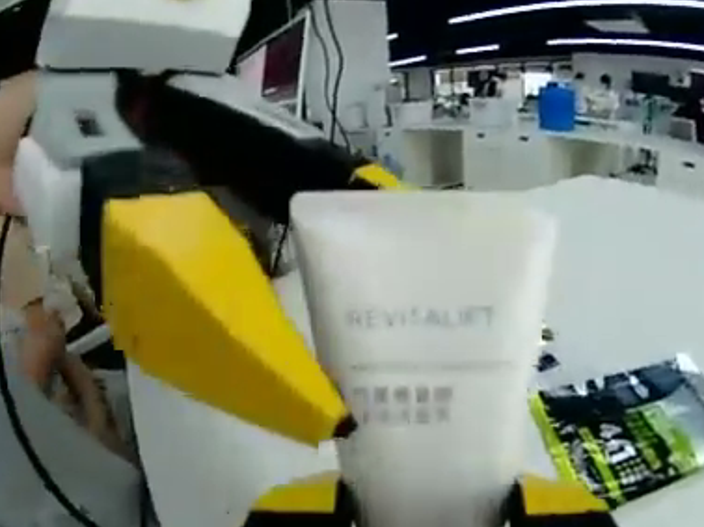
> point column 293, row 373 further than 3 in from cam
Nope.
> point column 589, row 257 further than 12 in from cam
Yep.
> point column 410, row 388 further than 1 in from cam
Yep.
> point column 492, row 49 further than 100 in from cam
Yep.
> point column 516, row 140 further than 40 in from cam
Yep.
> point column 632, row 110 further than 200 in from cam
Nope.
